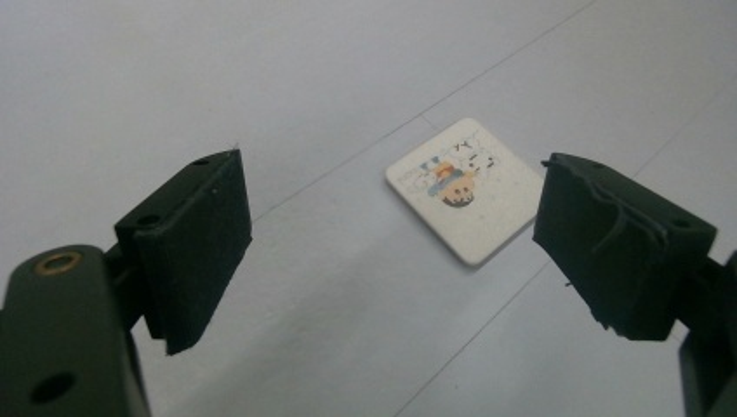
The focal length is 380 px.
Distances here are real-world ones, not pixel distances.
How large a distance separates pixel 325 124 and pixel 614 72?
166 millimetres

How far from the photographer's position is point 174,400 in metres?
0.125

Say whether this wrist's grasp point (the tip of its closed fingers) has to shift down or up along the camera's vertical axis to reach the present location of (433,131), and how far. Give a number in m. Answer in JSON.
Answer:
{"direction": "up", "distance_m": 0.034}

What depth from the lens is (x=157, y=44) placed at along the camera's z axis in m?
0.211

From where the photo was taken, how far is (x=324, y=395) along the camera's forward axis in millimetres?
128

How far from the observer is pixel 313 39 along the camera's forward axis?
0.217 meters

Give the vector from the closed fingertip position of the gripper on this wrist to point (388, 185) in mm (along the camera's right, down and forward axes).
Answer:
(4, -6, 62)

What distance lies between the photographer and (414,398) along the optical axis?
12.8 centimetres

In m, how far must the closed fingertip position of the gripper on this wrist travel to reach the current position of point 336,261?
0.054

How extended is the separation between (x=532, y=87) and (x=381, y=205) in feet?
0.369

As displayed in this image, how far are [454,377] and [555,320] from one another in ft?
0.150

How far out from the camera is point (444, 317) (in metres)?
0.142

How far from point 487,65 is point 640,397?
0.170m

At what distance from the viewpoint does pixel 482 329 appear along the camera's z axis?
140mm

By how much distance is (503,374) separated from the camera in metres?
0.133

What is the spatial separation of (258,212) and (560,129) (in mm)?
153

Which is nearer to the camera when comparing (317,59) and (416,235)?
(416,235)

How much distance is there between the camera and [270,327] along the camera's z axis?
0.453 feet

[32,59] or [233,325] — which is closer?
[233,325]

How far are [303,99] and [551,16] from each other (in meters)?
0.167

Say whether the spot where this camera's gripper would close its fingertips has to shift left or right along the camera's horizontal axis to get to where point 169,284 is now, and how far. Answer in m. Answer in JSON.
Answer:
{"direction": "left", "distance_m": 0.041}

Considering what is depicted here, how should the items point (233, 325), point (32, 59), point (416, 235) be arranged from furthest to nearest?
point (32, 59)
point (416, 235)
point (233, 325)

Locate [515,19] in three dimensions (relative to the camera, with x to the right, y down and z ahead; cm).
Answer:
(9.1, -11.7, 23.2)

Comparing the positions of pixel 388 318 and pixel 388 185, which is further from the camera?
pixel 388 185

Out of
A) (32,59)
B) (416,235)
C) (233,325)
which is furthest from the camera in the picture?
(32,59)

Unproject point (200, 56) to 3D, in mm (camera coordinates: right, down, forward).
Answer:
(-93, -84, 208)

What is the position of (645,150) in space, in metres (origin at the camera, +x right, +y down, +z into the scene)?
(0.137, -0.029, 0.185)
